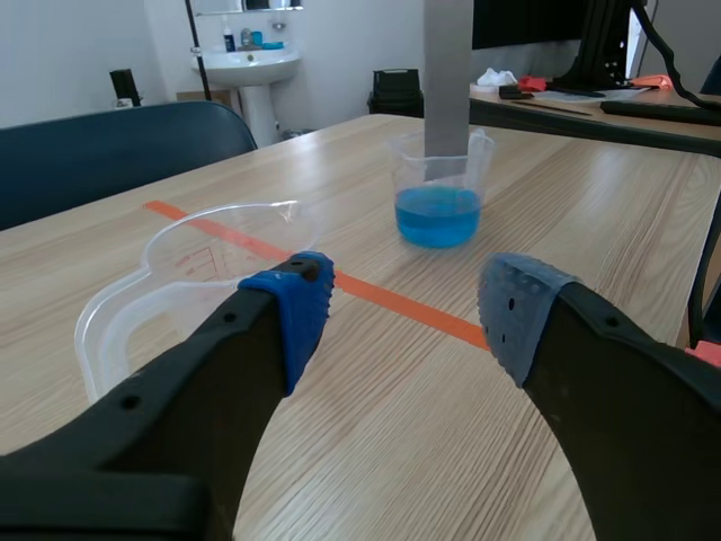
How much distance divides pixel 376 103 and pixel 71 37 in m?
1.52

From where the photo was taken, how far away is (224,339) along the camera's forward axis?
8.9cm

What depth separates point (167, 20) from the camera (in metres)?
2.33

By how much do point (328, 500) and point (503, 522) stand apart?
0.249 ft

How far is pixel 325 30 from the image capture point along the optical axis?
243.1 cm

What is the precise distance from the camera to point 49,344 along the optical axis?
30.2 centimetres

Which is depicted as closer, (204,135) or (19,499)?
(19,499)

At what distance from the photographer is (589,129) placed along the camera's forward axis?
0.71 meters

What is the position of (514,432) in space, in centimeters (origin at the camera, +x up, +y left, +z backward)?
(-7.9, -7.7, -22.6)

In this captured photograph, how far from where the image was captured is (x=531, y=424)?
0.754 feet

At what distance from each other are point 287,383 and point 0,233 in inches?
19.87

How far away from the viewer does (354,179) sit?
1.886ft

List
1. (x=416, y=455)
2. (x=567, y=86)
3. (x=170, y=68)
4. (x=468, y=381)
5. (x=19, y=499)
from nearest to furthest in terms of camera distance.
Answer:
(x=19, y=499) < (x=416, y=455) < (x=468, y=381) < (x=567, y=86) < (x=170, y=68)

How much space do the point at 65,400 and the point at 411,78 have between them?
8.523 ft

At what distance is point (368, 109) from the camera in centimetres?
259.8

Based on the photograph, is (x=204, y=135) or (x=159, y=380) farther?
(x=204, y=135)

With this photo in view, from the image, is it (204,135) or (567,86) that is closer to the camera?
(204,135)

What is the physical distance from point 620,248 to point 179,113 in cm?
65.0

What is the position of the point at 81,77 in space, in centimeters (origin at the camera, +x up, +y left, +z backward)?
(97.7, 137.1, -212.5)

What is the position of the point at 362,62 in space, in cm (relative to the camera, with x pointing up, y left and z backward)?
(124.1, 1.2, -253.3)

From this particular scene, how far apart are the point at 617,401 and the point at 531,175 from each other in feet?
1.73

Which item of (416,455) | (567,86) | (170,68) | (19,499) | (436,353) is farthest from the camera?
(170,68)

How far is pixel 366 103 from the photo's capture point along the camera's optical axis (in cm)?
263.9
